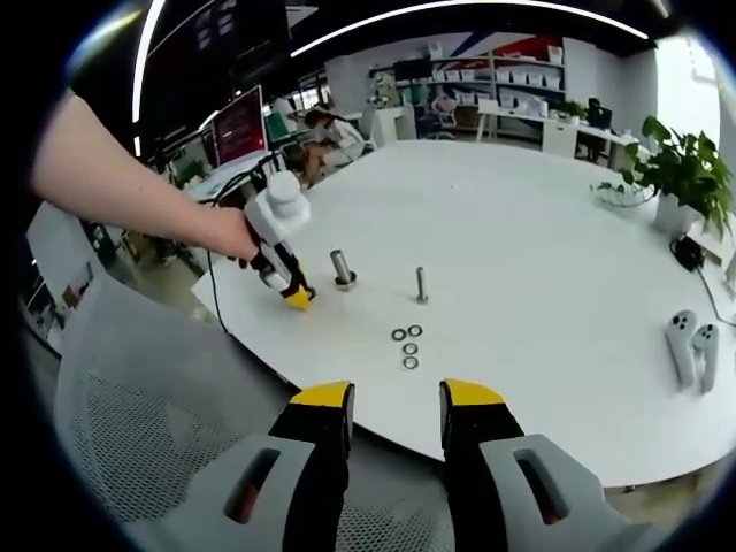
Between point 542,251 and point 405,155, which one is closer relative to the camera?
point 542,251

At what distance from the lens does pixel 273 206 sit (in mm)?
251

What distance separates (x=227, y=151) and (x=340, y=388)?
102.6cm

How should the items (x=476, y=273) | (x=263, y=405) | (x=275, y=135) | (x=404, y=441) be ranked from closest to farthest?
(x=404, y=441) < (x=263, y=405) < (x=476, y=273) < (x=275, y=135)

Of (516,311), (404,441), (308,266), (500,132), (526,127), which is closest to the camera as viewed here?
(404,441)

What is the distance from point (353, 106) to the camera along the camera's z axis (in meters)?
4.579

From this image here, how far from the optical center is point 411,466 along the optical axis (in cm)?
18.8

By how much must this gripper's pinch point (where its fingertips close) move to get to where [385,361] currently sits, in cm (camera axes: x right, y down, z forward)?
(-1.1, 4.8, 15.6)

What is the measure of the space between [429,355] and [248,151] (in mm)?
841

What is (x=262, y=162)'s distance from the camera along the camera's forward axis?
62.7cm

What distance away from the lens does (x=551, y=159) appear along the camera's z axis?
75.2cm

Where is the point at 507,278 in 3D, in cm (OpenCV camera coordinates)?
(18.9, 0.4, 34.5)

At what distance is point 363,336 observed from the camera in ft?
1.039

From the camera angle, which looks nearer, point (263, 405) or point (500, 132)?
point (263, 405)

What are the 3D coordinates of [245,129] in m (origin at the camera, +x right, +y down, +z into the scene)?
(-0.485, -0.509, 0.622)

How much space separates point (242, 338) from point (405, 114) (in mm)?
4328

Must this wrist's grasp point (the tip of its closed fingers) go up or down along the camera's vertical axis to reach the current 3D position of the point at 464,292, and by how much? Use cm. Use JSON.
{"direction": "up", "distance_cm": 3.2}

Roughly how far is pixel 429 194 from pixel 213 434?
0.672m

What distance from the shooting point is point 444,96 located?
3699 mm

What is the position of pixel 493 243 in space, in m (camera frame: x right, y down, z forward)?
(0.198, -0.061, 0.413)

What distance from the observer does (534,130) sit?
348.0 cm

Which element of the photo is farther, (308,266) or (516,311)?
(308,266)

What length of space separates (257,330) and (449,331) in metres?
0.298

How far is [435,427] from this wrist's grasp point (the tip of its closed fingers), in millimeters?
138

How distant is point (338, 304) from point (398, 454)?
0.235 metres

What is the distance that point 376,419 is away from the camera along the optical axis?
231mm

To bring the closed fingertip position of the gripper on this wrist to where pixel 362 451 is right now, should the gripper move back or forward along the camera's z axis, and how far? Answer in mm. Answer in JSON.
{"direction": "forward", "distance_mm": 80}
